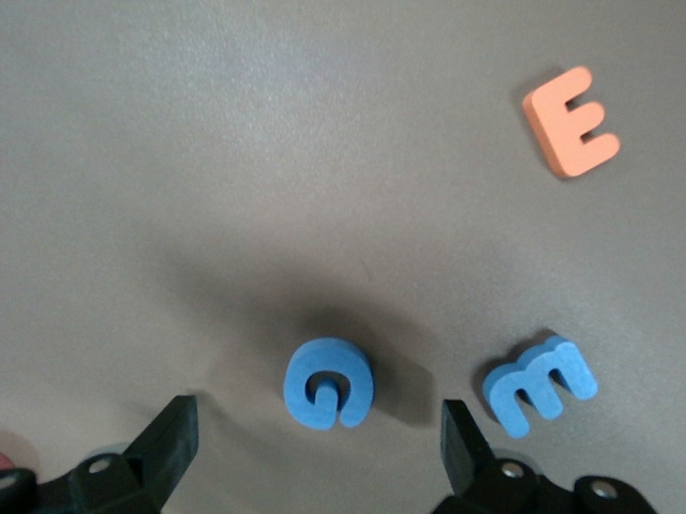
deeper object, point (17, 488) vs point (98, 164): Point (98, 164).
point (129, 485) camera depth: 9cm.
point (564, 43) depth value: 14cm.
